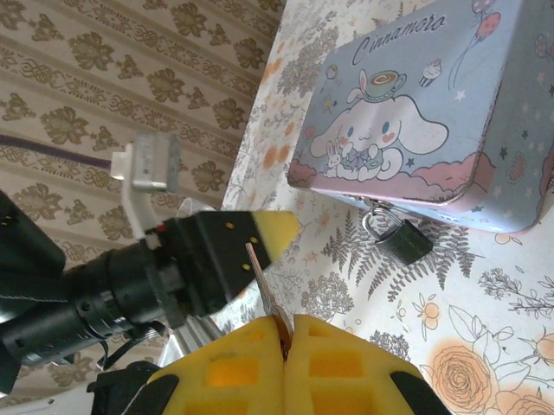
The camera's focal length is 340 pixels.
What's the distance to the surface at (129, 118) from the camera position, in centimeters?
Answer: Estimated at 63.3 centimeters.
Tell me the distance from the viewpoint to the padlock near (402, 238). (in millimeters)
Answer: That's 242 millimeters.
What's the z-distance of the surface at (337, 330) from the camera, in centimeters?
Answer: The depth is 8.0 centimeters.
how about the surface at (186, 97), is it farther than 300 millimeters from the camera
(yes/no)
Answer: Yes.
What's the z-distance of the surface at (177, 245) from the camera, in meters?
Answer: That's 0.204 meters.
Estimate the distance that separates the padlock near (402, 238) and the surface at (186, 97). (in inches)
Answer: Around 22.5 inches, point to point.
